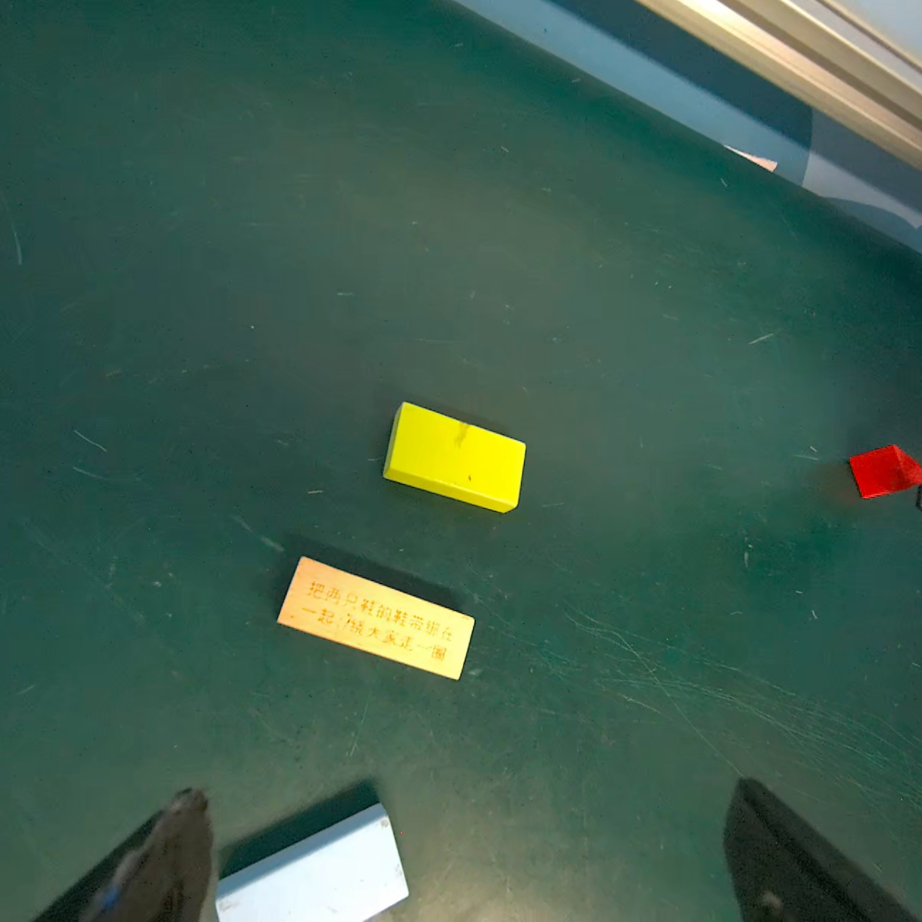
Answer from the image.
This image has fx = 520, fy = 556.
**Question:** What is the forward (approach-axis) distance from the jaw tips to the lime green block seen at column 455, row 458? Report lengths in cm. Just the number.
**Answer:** 13.7

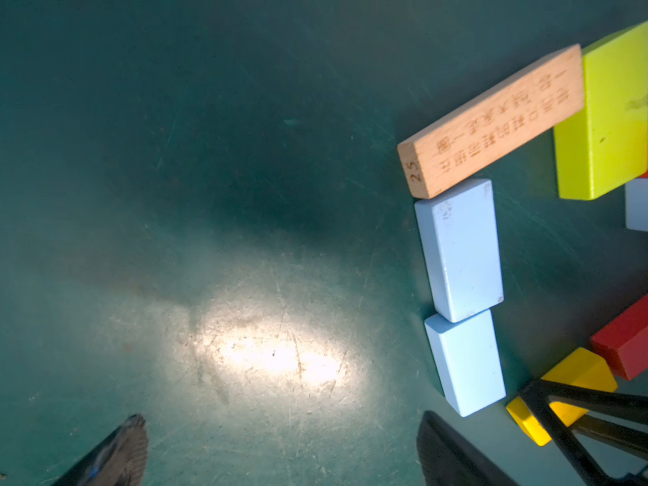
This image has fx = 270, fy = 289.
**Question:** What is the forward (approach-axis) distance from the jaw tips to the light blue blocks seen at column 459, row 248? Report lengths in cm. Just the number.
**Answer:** 5.1

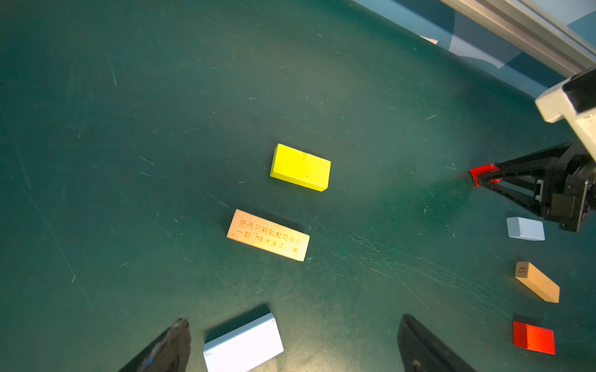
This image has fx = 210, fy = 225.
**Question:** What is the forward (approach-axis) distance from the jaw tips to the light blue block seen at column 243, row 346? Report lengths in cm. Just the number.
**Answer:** 3.5

